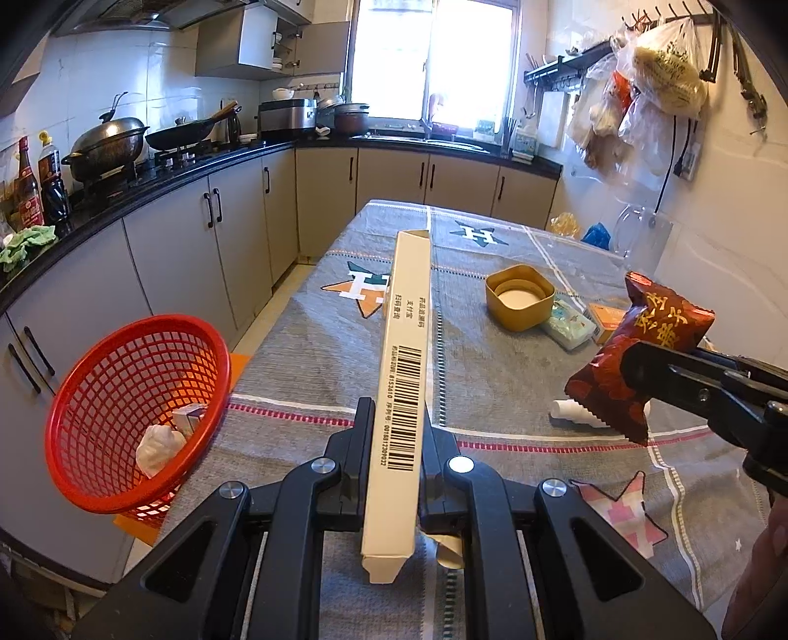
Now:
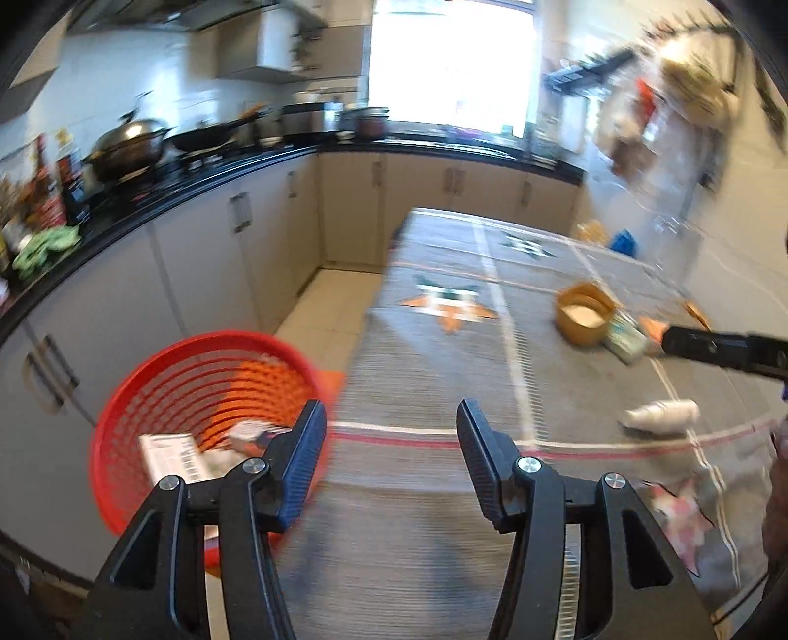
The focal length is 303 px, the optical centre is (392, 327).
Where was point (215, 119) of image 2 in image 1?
[194, 116]
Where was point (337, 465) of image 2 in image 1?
[225, 432]
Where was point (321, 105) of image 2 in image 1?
[301, 101]
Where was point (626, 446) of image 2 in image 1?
[550, 439]
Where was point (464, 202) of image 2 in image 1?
[437, 196]
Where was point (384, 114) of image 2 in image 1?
[362, 111]
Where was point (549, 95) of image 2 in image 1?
[529, 91]
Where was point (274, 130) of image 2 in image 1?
[254, 126]
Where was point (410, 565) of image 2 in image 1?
hidden
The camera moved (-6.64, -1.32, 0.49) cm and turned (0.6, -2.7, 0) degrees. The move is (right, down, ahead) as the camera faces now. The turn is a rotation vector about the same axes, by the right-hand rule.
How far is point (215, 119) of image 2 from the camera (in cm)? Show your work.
In image 1: (194, 116)
Lens distortion: too large to triangulate
Depth by eye ≈ 113.5 cm
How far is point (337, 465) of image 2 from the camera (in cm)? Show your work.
In image 1: (225, 432)
Lens distortion: too large to triangulate
Depth by eye ≈ 16.8 cm
